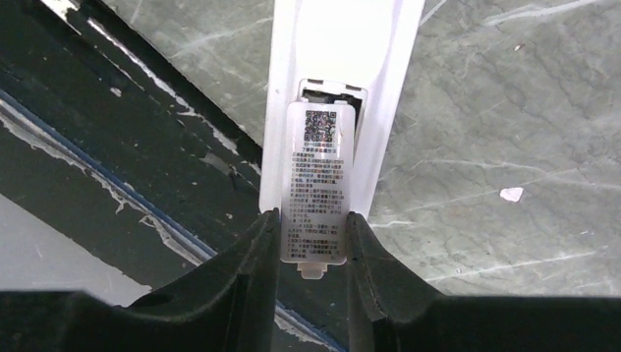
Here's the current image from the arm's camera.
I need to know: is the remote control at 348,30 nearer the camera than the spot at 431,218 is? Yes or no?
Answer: Yes.
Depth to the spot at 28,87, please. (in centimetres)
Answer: 18.9
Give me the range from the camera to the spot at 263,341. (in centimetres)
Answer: 10.4
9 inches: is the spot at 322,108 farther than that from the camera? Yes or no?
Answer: No.
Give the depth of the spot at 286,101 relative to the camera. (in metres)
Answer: 0.157
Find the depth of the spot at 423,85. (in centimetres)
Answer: 16.6
